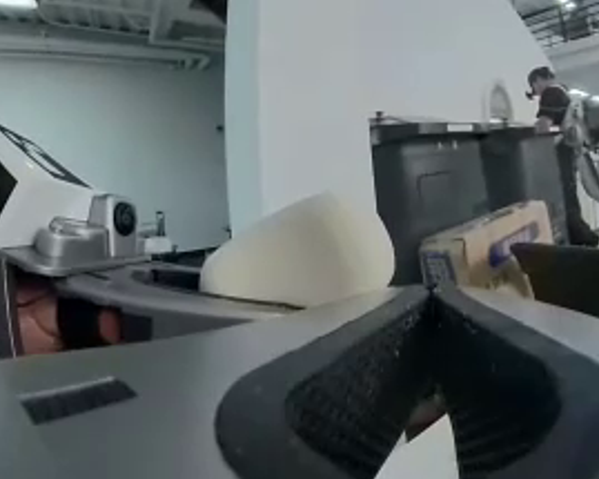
- camera range to the soap at [301, 248] (millimetres): 150
- farther object (the spot at [464, 330] | the spot at [268, 297]): spot at [268, 297]
- estimated depth of the spot at [174, 52] (millimetres): 3304
- camera range to the spot at [479, 159] (millimetres): 1119
